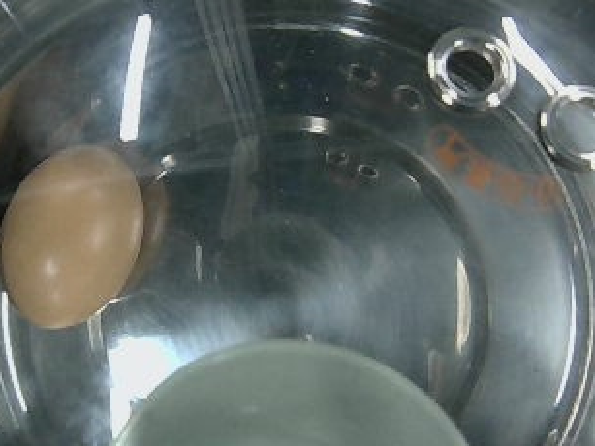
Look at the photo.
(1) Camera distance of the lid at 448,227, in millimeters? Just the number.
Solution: 285
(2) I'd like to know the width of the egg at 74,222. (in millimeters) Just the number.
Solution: 42
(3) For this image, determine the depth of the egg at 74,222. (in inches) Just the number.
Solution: 10.7
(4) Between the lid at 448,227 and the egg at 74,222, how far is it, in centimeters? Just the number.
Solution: 11.7
